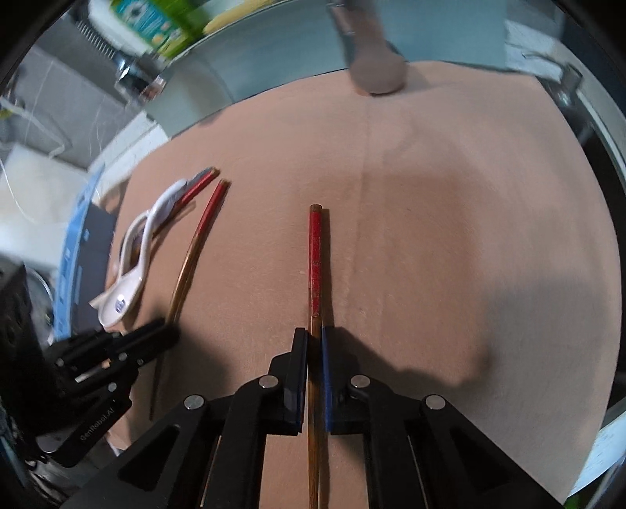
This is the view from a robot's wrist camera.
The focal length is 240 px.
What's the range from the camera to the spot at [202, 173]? around 18.8 centimeters
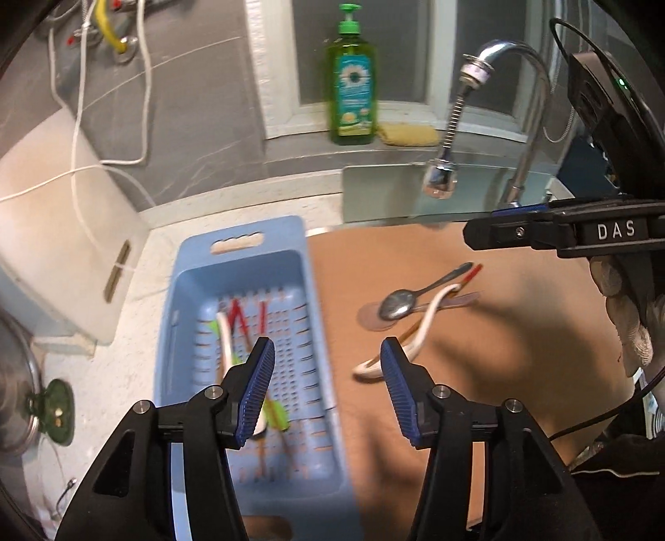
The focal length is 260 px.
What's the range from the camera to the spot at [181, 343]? around 26.3 centimeters
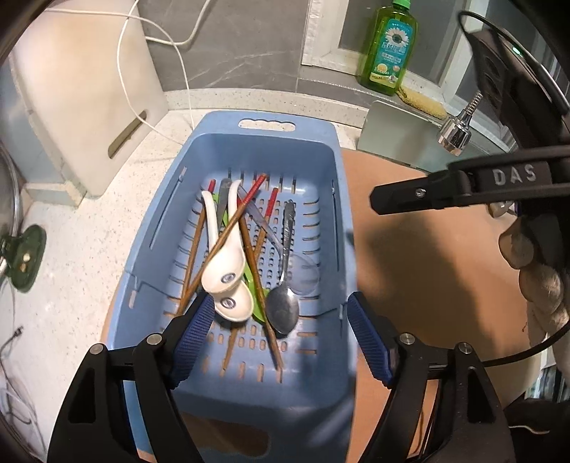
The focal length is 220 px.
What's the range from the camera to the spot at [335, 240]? around 19.0 centimeters
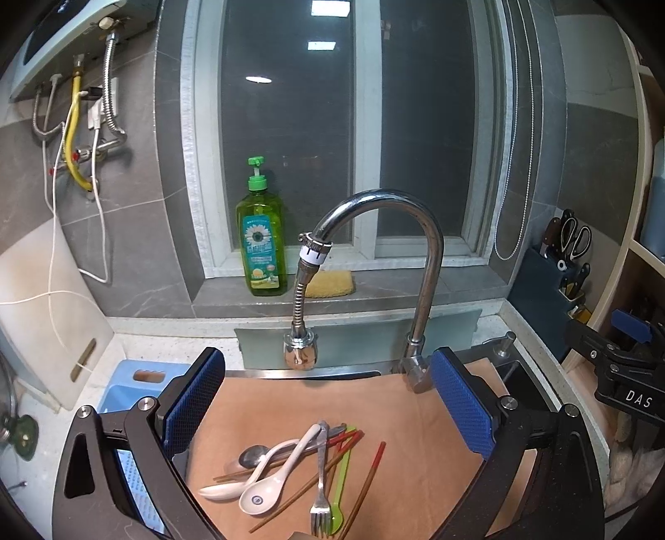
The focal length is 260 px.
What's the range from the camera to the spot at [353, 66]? around 40.6 centimeters
